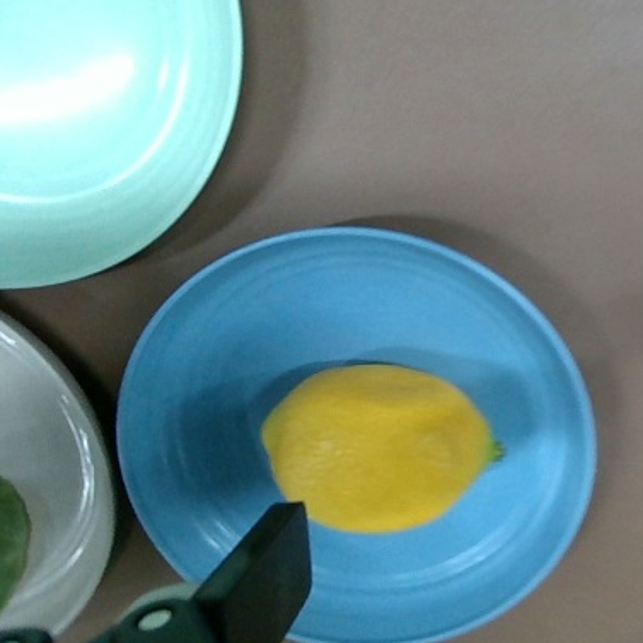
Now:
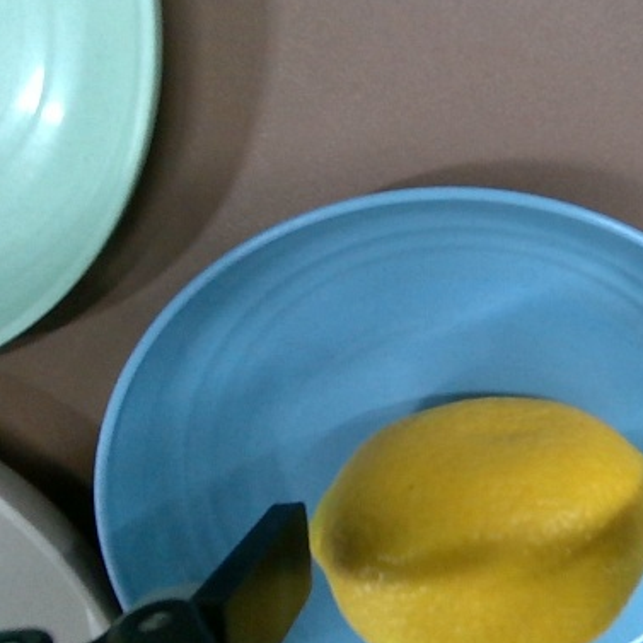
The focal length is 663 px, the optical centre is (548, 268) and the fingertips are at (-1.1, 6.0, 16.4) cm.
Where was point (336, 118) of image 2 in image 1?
[338, 158]
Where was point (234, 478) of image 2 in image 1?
[214, 392]
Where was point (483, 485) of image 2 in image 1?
[375, 411]
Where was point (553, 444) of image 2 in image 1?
[425, 396]
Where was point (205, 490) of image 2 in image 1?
[193, 396]
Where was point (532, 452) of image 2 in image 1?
[410, 399]
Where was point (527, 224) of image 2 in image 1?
[436, 262]
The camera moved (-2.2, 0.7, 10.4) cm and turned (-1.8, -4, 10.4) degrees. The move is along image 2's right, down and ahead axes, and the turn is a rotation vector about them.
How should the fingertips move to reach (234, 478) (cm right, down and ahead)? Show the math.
Same point in image 1: (214, 392)
Lens distortion: small
Without the rotation = (214, 392) rotated by (1.8, 4, -10.4) degrees = (296, 419)
Shift in x = 296 − 234 = 62 px
Pixels from centre = 296 − 548 = -252 px
Depth = (focal length × move right − pixels from centre × move ahead) ÷ shift = (663 × (-2.2) − (-252) × 10.4) ÷ 62 = (-1458.6 − (-2620.8)) ÷ 62 = 1162.2 ÷ 62 = 18.7 cm
Right of the camera ≈ -9.0 cm
Down from the camera ≈ 6.0 cm
Offset = (right, down, depth) − fingertips = (-9.0, 6.0, 18.7) − (-1.1, 6.0, 16.4) = (-7.9, 0.0, 2.3) cm
Between the fingers? no
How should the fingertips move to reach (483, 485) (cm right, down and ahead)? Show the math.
Same point in image 1: (375, 411)
Lens distortion: small
Without the rotation = (375, 411) rotated by (1.8, 4, -10.4) degrees = (450, 412)
Shift in y = 412 − 485 = -73 px
Pixels from centre = 412 − 268 = 144 px
Depth = (focal length × move down − pixels from centre × move ahead) ÷ shift = (663 × 0.7 − 144 × 10.4) ÷ (-73) = (464.1 − 1497.6) ÷ (-73) = -1033.5 ÷ (-73) = 14.2 cm
Right of the camera = (x − centre x) × depth ÷ focal length = (483 − 548) × 14.2 ÷ 663 = -1.4 cm
Down from the camera = (y − centre y) × depth ÷ focal length = (485 − 268) × 14.2 ÷ 663 = 4.6 cm
Offset = (right, down, depth) − fingertips = (-1.4, 4.6, 14.2) − (-1.1, 6.0, 16.4) = (-0.3, -1.4, -2.2) cm
Between the fingers? maybe
